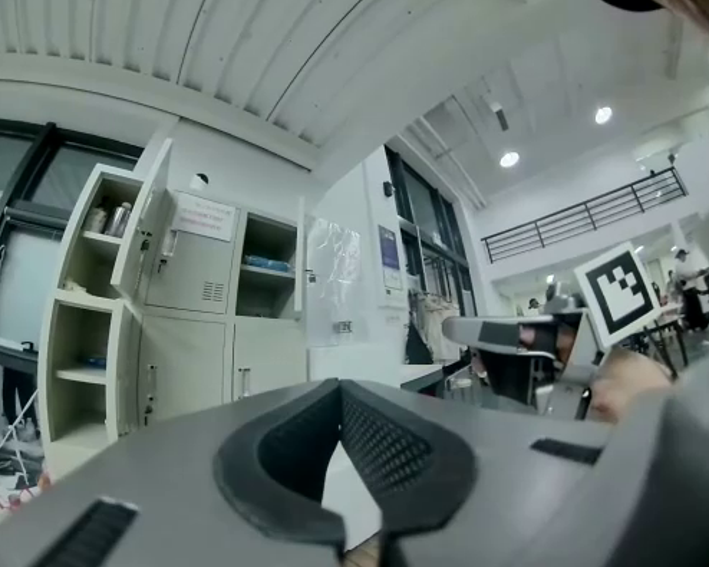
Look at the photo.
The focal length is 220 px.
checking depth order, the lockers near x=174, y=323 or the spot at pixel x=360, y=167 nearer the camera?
The lockers near x=174, y=323.
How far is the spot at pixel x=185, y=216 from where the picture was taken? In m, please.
Roughly 0.61 m.
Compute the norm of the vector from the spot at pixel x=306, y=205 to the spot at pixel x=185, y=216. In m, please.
Roughly 1.09 m.
